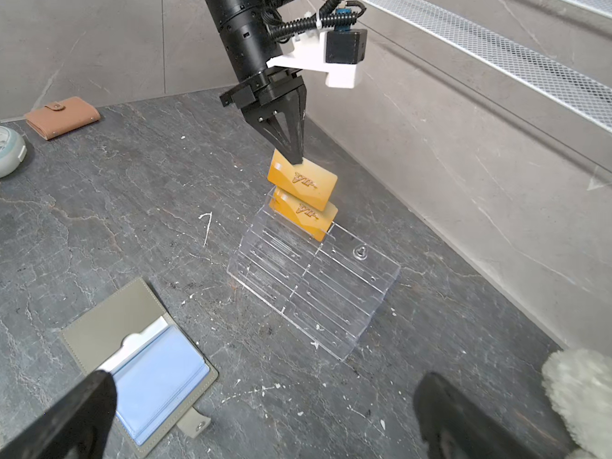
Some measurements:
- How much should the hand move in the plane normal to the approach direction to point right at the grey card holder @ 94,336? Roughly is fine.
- left by 21 centimetres / down by 20 centimetres
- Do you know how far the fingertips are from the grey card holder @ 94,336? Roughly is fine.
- 35 centimetres
